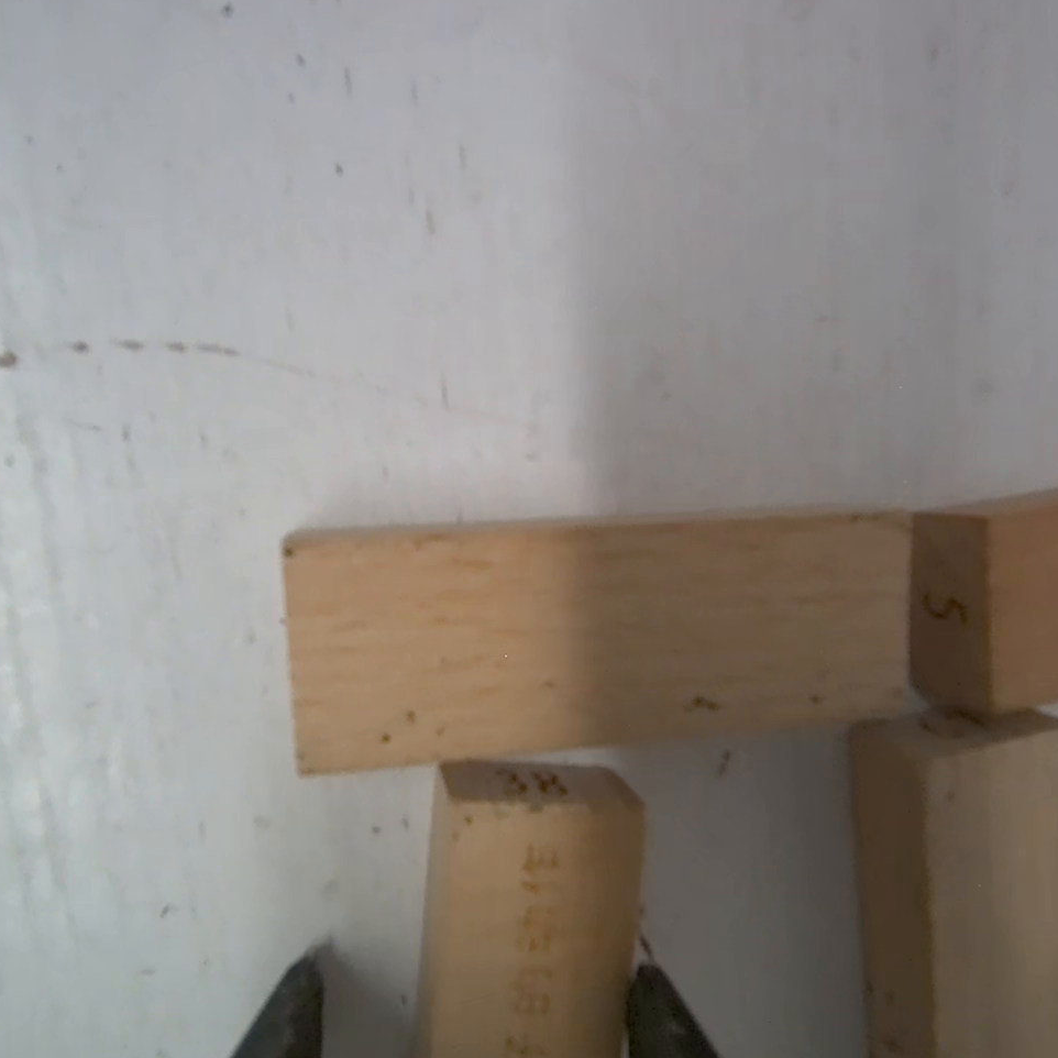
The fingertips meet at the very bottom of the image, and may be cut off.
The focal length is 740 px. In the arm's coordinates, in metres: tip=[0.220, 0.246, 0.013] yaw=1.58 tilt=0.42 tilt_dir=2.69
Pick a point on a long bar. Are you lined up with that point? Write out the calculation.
Long bar: pixel (595, 641)
Spot straight below the gripper: (463, 1013)
Gap right in the picture ≈ 0.013 m
Gap up in the picture ≈ 0.046 m
Picture right, in the arm's axes = (cos(yaw), sin(yaw)) = (cos(1.58), sin(1.58)) = (-0.009, 1.000)
Picture up, in the arm's axes = (-sin(yaw), cos(yaw)) = (-1.000, -0.009)
Move = gap right * picture right + gap up * picture up = 0.013 * (-0.009, 1.000) + 0.046 * (-1.000, -0.009) = (-0.046, 0.013) m
Target = tip + move = (0.220, 0.246) + (-0.046, 0.013) = (0.174, 0.259) m
Length of the move = sqrt((-0.046)^2 + 0.013^2) = 0.048 m
Lined up (within 0.02 m)? 0.048 >= 0.02, so no
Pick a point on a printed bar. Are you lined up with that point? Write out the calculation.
Printed bar: pixel (522, 848)
Spot straight below the gripper: (463, 1013)
Gap right in the picture ≈ 0.005 m
Gap up in the picture ≈ 0.024 m
Picture right, in the arm's axes = (cos(yaw), sin(yaw)) = (cos(1.58), sin(1.58)) = (-0.009, 1.000)
Picture up, in the arm's axes = (-sin(yaw), cos(yaw)) = (-1.000, -0.009)
Move = gap right * picture right + gap up * picture up = 0.005 * (-0.009, 1.000) + 0.024 * (-1.000, -0.009) = (-0.024, 0.005) m
Target = tip + move = (0.220, 0.246) + (-0.024, 0.005) = (0.196, 0.251) m
Length of the move = sqrt((-0.024)^2 + 0.005^2) = 0.025 m
Lined up (within 0.02 m)? 0.025 >= 0.02, so no
